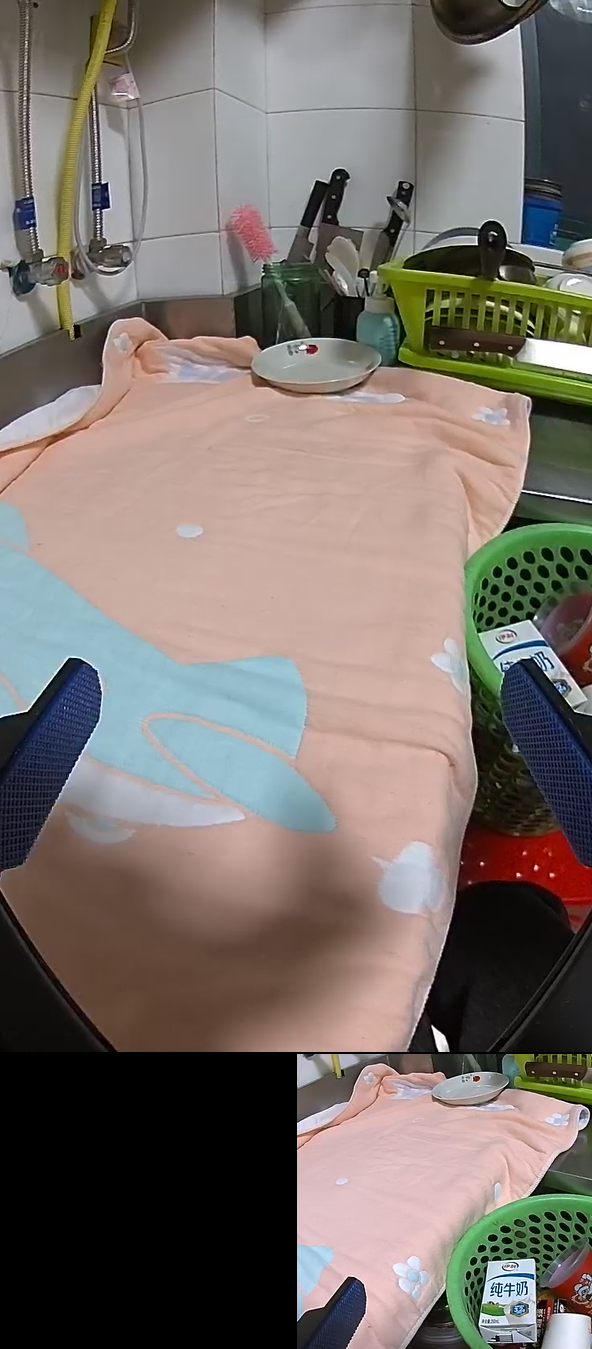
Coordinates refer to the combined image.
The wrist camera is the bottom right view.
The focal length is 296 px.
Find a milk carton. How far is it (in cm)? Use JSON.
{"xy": [509, 1295], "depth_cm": 33.8}
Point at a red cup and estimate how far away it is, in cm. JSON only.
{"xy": [582, 1278], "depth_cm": 35.1}
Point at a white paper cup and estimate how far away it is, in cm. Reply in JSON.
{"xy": [565, 1345], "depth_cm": 29.2}
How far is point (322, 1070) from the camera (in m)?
0.641
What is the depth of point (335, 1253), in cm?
30.3
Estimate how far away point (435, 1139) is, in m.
0.503
